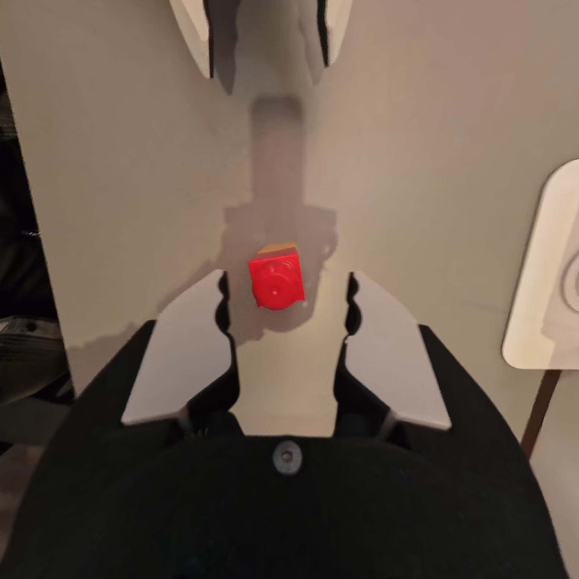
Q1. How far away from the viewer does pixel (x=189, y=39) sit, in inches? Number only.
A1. 5.5

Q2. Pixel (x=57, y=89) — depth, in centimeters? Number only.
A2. 22.4

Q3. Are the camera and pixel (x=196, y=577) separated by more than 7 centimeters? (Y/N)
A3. N

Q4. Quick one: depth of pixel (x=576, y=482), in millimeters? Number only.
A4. 338

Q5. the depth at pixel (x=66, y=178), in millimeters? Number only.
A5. 243

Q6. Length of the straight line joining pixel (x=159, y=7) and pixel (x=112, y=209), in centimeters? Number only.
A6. 17.8

